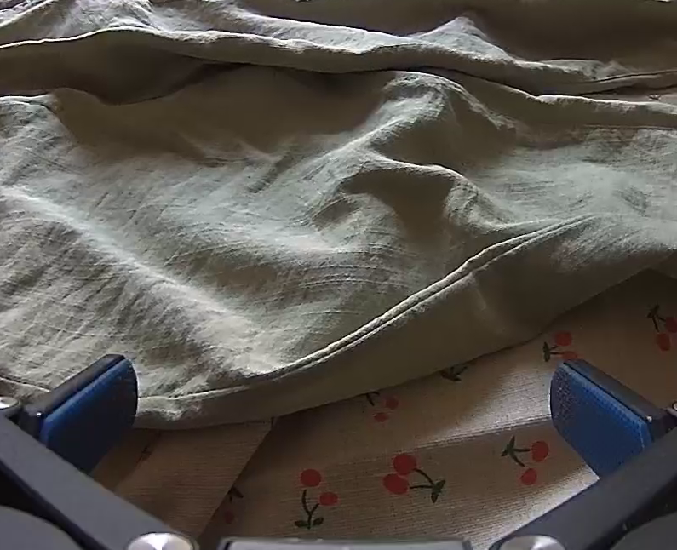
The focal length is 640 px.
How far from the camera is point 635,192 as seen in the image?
0.824 feet

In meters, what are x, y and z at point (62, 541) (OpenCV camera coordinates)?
(-0.030, 0.030, 0.061)

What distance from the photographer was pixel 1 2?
0.366 m

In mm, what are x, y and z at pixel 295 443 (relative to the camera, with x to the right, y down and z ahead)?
(-13, 51, 189)

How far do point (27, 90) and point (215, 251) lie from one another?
0.173 meters

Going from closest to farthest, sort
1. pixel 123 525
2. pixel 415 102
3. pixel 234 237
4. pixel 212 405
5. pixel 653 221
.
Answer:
pixel 123 525 < pixel 212 405 < pixel 653 221 < pixel 234 237 < pixel 415 102

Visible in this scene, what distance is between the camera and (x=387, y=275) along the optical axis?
0.714ft

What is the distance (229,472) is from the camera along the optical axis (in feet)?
0.583

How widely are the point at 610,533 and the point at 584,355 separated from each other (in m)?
0.148

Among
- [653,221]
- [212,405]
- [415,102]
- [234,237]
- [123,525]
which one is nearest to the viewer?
[123,525]

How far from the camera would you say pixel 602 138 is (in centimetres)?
28.4

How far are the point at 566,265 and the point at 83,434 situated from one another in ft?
0.512

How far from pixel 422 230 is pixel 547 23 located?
193 millimetres

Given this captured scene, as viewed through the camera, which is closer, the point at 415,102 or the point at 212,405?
the point at 212,405

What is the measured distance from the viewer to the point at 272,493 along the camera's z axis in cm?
18.0

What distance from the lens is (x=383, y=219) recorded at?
0.763ft

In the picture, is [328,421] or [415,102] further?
[415,102]

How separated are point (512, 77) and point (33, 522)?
0.989ft

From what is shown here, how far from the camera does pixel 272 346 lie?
0.199 meters

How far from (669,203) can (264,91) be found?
198mm

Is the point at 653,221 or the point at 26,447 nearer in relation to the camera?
the point at 26,447

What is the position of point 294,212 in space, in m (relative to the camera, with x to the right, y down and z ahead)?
(-0.018, -0.025, 0.253)

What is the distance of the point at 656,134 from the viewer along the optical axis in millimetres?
279
